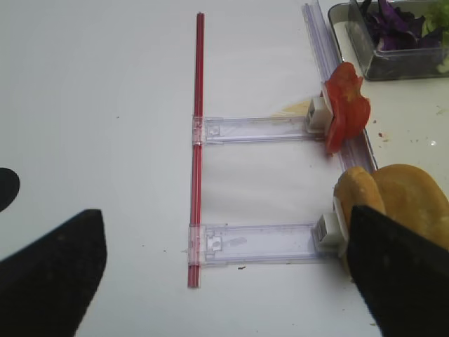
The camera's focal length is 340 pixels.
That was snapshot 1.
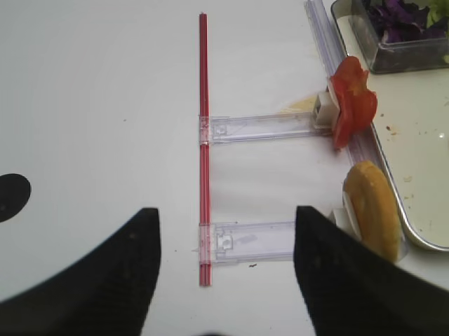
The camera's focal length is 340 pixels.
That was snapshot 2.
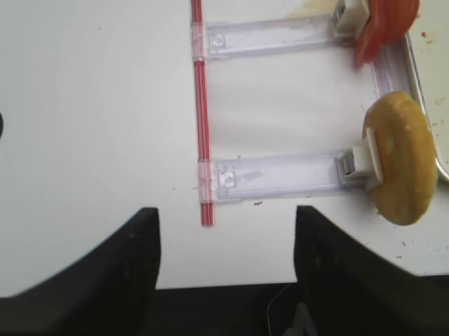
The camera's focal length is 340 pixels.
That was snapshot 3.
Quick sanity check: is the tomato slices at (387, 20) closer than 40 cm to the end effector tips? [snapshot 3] yes
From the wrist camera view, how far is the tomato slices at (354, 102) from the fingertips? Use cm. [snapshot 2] 28.2
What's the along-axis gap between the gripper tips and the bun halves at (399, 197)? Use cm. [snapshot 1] 14.3
